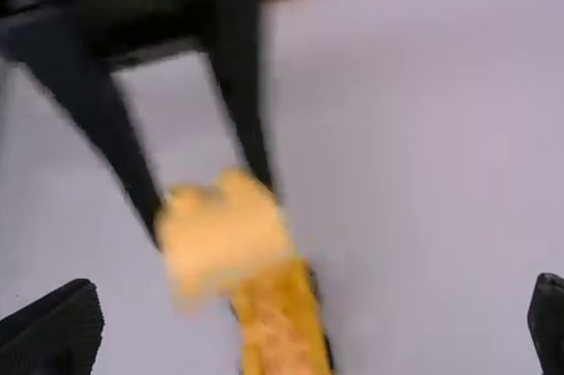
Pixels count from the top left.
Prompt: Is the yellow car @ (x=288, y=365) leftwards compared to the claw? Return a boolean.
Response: true

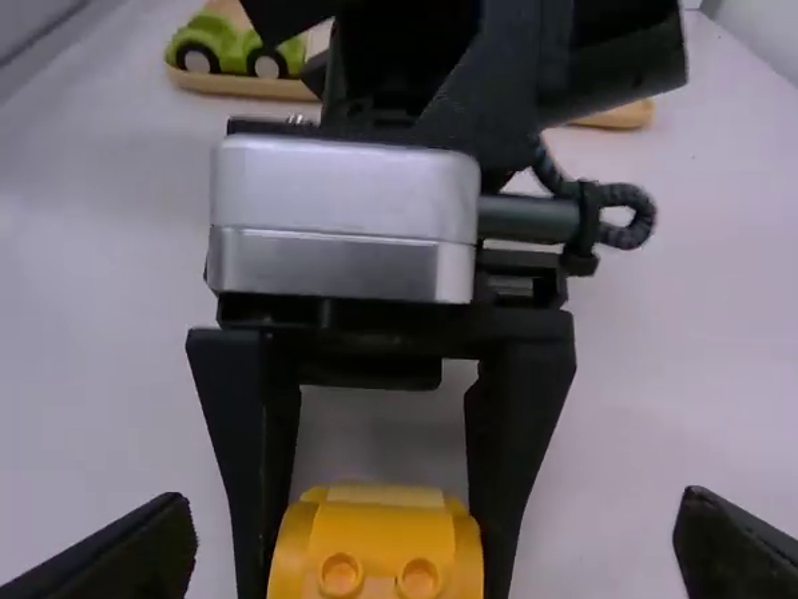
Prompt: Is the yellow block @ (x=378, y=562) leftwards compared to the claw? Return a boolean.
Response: true

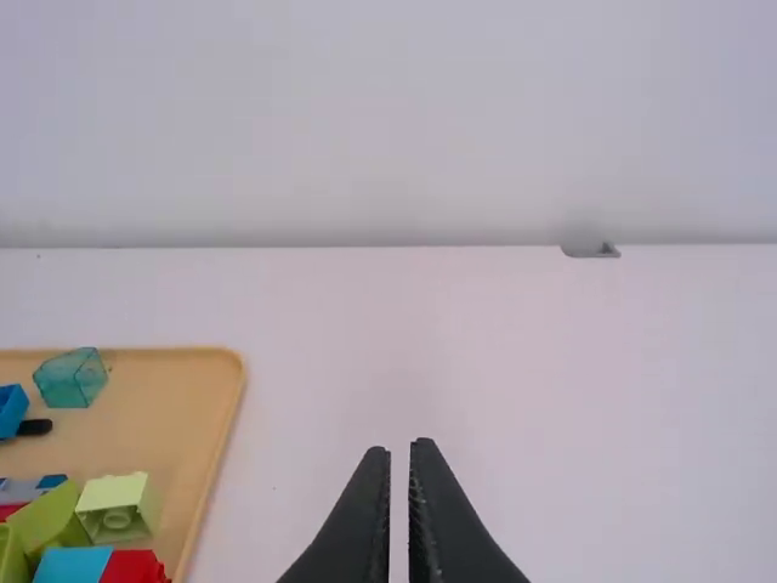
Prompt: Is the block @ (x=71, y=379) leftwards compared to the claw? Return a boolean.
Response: true

